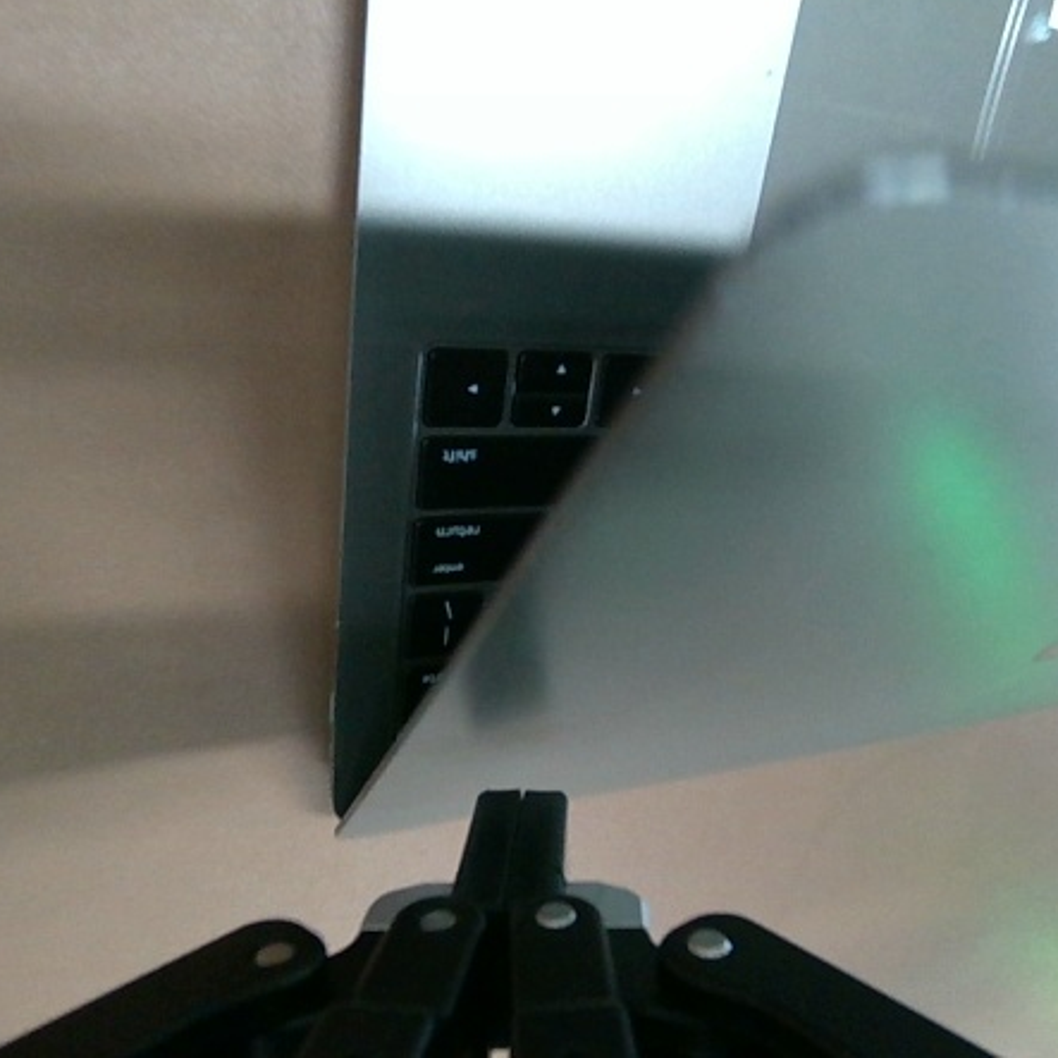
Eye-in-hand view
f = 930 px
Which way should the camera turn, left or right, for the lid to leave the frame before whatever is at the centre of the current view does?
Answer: Left
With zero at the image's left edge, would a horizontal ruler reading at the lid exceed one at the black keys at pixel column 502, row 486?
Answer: Yes
